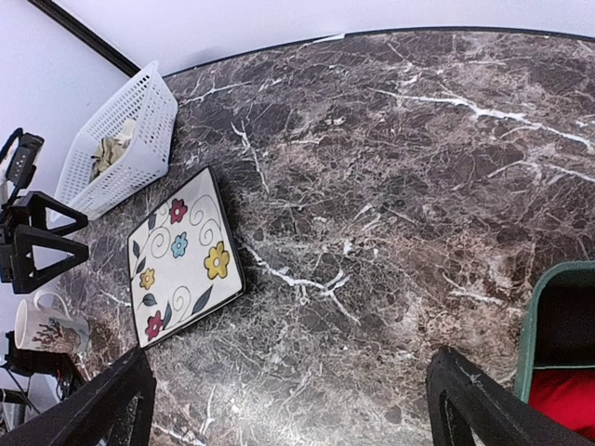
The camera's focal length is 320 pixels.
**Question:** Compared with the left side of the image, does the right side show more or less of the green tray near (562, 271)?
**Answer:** more

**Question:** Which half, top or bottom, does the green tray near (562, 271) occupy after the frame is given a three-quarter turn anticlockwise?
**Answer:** bottom

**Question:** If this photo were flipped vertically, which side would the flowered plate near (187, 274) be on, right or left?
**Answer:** left

